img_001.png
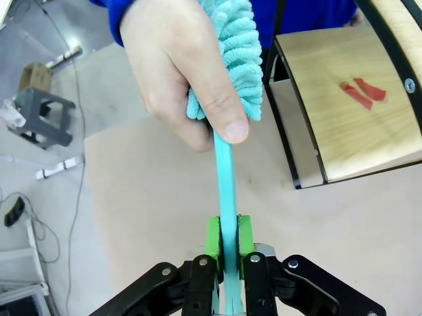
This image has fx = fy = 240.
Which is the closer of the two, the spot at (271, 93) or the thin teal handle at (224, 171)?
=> the thin teal handle at (224, 171)
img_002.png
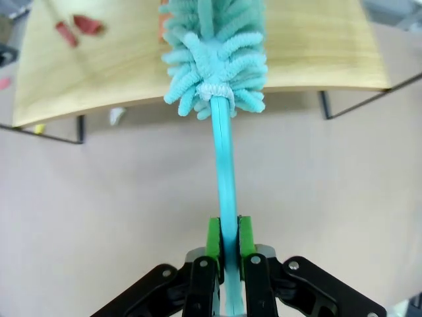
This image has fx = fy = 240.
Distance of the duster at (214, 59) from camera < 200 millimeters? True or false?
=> true
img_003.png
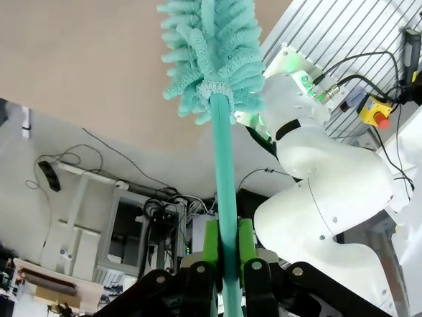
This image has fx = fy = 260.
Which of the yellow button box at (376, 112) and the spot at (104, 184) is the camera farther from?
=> the spot at (104, 184)
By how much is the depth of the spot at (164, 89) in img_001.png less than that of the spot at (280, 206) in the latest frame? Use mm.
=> 279 millimeters
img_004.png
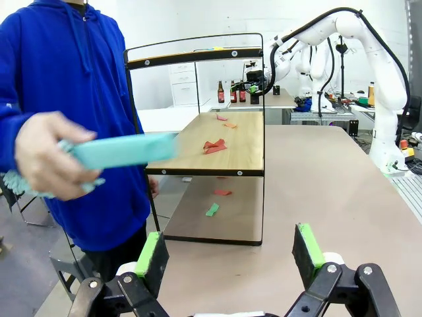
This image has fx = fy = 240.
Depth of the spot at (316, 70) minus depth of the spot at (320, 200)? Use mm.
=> 1466 millimeters
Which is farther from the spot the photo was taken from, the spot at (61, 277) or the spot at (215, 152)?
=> the spot at (61, 277)
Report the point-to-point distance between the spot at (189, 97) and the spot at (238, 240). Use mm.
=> 1735 millimeters
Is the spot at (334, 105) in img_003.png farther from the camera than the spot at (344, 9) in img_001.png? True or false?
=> true
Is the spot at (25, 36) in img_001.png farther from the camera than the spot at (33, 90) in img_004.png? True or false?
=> true
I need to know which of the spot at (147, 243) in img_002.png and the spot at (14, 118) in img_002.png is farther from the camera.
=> the spot at (147, 243) in img_002.png
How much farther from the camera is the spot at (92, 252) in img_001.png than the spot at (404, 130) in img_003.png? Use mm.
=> 717 millimeters
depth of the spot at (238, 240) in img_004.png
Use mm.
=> 437 millimeters
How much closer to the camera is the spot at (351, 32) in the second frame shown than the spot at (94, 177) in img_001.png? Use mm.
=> 260 millimeters
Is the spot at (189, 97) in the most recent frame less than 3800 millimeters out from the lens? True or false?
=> true
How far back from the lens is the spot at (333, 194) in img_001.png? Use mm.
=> 394 millimeters
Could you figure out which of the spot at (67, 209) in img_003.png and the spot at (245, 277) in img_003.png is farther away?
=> the spot at (67, 209) in img_003.png
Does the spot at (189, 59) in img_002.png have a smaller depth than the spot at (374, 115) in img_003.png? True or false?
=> true
